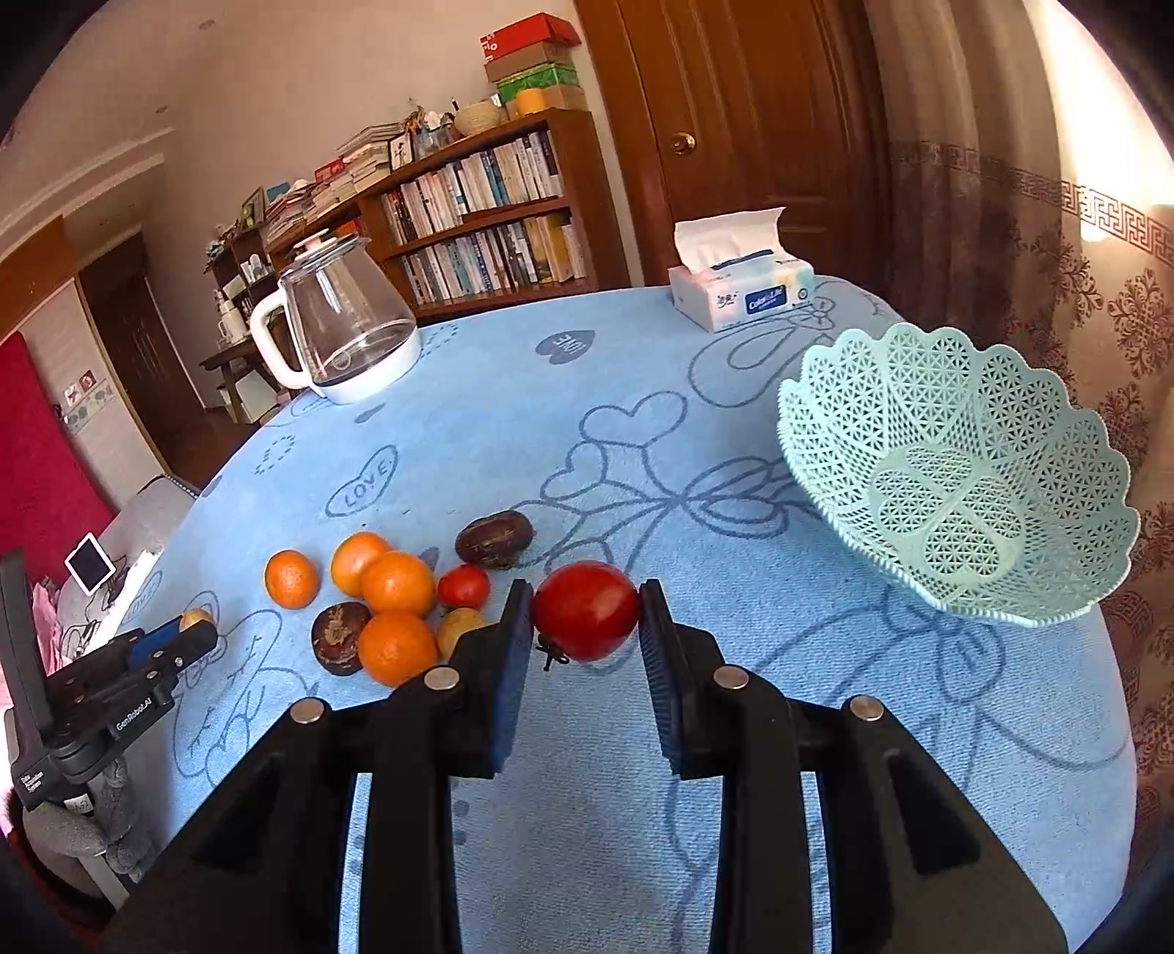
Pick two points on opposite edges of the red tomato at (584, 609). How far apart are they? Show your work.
Physical size ≈ 2.7 cm
Opposite edges: (582, 562), (587, 662)
Apparent size = √((587 - 582)² + (662 - 562)²) = 100 px
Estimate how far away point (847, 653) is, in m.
0.156
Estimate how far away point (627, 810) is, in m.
0.134
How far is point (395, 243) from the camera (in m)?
1.409
